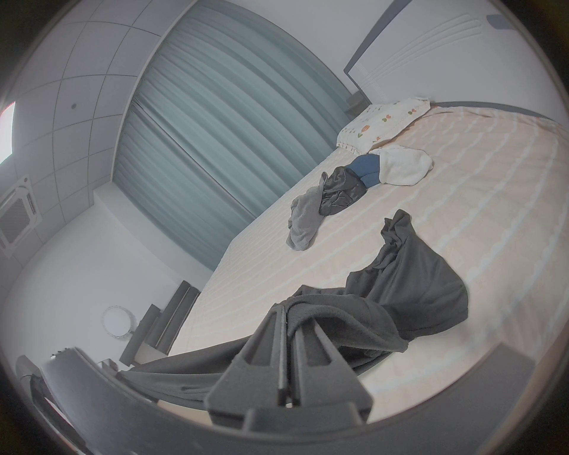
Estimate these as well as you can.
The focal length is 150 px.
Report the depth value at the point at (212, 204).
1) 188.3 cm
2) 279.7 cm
1) 188.3 cm
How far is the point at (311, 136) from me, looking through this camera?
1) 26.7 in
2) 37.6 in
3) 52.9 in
3) 52.9 in
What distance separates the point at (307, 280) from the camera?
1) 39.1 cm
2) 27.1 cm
1) 39.1 cm
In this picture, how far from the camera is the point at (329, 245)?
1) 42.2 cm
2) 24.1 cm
1) 42.2 cm
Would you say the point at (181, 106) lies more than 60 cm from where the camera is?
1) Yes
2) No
1) Yes
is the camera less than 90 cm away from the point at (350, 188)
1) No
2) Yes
2) Yes
